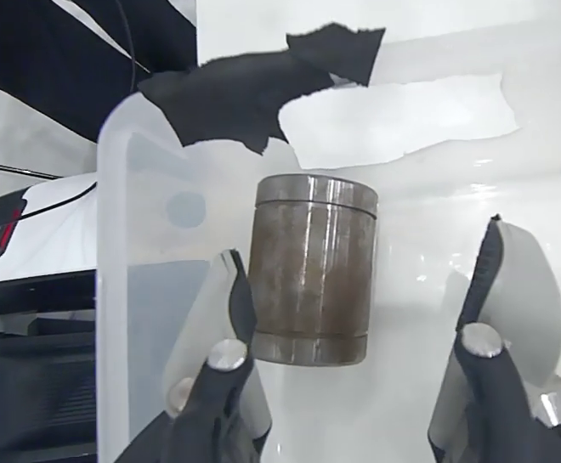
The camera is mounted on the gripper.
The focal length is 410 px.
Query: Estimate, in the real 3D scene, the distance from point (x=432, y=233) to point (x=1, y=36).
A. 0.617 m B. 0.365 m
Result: A.
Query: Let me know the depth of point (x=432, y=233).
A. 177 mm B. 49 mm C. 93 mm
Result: A.
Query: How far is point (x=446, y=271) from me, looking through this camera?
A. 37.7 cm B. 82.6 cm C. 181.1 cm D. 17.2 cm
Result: D.
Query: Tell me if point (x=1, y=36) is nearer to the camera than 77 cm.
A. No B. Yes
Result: B.
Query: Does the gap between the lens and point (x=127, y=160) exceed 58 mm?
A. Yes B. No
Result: A.
